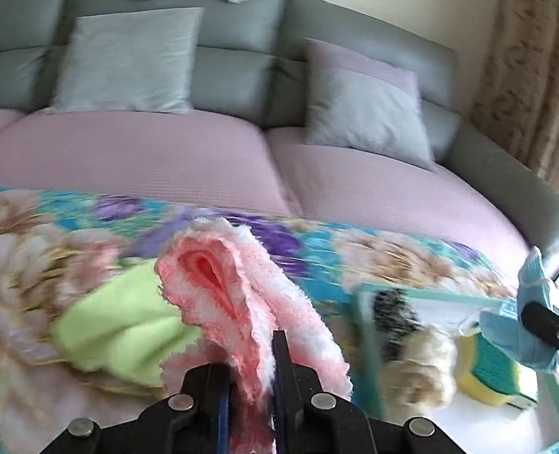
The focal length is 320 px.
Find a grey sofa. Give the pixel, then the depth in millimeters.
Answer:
(236, 54), 921 millimeters

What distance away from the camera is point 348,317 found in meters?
0.337

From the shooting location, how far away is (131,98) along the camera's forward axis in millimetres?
718

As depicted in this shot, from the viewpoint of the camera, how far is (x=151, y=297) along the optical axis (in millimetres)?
255

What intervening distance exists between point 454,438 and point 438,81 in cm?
127.8

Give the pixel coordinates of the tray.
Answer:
(557, 432)

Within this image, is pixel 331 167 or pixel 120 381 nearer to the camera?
pixel 120 381

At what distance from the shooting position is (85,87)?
2.215 feet

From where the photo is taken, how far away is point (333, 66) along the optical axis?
33.59 inches

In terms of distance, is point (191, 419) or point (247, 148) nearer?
point (191, 419)

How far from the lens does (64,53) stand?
2.316ft

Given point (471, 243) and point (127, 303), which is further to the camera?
point (471, 243)

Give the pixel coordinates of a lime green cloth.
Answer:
(121, 322)

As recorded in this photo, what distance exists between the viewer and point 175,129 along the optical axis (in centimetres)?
67.4

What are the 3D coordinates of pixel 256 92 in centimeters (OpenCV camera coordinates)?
(-6.4, -42.2, 94.8)

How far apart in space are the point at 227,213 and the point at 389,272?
24.1cm

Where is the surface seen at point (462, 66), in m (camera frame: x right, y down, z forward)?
(0.962, -0.849, 1.332)

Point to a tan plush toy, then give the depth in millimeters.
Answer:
(420, 369), 233 millimeters

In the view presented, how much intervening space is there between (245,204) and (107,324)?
1.045 ft

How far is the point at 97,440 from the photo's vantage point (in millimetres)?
54

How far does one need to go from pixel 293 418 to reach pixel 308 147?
2.566ft
